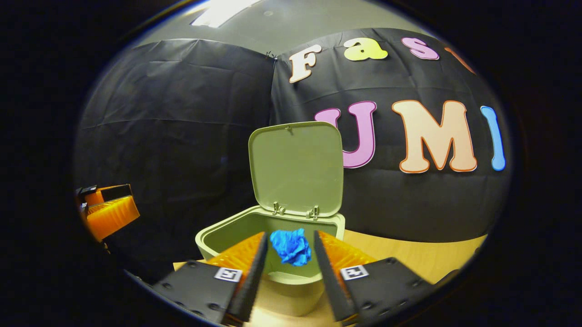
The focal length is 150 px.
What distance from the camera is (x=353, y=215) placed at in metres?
0.583

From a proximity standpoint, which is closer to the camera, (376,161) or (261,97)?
(376,161)

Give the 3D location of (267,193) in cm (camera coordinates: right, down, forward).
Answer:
(-5.4, 7.0, 32.9)

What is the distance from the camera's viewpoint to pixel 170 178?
1.703ft

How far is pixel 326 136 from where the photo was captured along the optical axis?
0.834ft

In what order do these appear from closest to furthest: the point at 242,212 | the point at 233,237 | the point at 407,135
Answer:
1. the point at 233,237
2. the point at 242,212
3. the point at 407,135

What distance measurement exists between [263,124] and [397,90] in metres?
0.767

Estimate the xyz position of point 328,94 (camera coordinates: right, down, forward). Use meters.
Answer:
(0.185, -0.404, 0.610)

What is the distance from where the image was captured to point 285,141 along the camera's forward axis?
0.282m

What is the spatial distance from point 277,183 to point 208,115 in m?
0.616

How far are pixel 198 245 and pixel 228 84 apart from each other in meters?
0.881

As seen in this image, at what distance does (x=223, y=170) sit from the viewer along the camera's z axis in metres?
0.688

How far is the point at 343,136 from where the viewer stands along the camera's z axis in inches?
23.42

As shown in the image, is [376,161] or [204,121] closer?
[376,161]

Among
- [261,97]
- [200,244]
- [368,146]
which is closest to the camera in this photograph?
[200,244]

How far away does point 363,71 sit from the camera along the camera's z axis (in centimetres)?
46.8

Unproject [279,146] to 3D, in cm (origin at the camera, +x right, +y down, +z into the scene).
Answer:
(-2.3, -4.9, 28.9)

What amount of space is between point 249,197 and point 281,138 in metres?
0.549

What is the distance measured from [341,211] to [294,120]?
0.590 meters

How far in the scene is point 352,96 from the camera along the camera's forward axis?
0.533 m

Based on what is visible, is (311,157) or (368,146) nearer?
(311,157)

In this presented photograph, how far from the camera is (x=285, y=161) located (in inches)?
11.54

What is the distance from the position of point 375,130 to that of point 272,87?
0.771 m
